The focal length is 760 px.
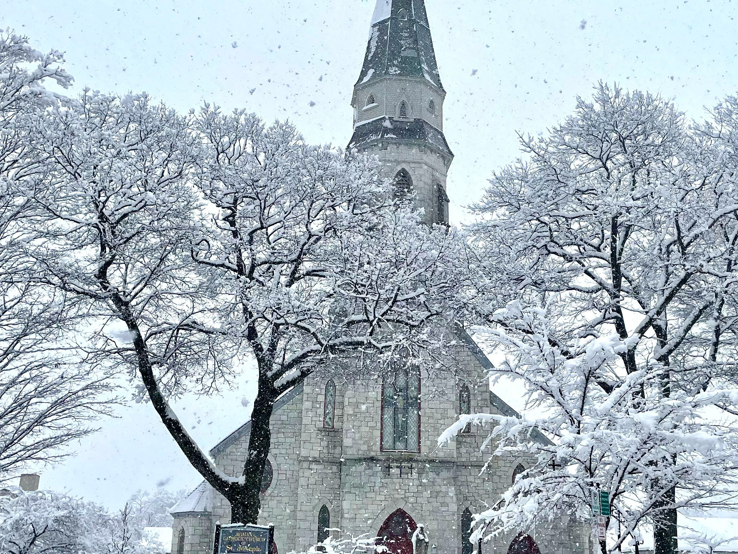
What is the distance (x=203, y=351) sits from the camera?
20884 mm

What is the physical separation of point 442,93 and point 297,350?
1935 cm

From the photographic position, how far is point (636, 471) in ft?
45.0

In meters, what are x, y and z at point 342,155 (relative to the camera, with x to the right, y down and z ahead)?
(-0.74, -3.50, 21.79)

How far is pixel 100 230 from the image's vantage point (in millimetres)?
18043

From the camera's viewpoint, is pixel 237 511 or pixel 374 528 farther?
pixel 374 528

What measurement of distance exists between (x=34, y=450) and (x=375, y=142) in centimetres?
2092

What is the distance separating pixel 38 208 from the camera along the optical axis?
17666 millimetres

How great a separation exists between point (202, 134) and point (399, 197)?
515 inches

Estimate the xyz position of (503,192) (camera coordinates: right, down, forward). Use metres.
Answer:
(3.84, -2.40, 21.40)

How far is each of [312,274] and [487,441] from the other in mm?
8401

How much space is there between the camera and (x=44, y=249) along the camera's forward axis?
18.9 m

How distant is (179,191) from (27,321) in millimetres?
4714

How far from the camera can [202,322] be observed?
21014 millimetres

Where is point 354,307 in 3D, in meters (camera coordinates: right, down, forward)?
(-0.46, 0.97, 24.29)

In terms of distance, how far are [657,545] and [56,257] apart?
16.1 m

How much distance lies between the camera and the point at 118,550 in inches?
1616

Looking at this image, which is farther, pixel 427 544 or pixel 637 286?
pixel 427 544

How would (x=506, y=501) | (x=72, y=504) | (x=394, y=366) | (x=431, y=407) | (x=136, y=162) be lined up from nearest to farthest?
1. (x=506, y=501)
2. (x=136, y=162)
3. (x=394, y=366)
4. (x=431, y=407)
5. (x=72, y=504)

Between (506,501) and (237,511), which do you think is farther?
(237,511)

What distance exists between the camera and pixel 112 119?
18.7m

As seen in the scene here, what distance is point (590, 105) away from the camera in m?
20.8

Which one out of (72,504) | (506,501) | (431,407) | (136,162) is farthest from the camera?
(72,504)
